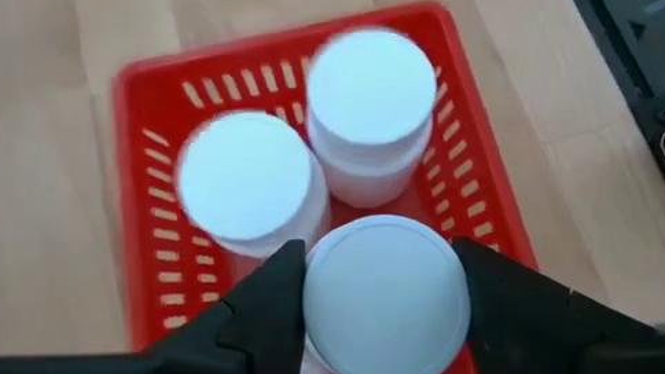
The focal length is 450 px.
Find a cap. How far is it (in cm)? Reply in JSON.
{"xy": [388, 312], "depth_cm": 8.9}
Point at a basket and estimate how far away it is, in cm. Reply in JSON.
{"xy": [241, 74], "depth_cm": 15.3}
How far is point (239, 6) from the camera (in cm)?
21.8
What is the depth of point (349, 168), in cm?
13.0
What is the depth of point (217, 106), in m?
0.16
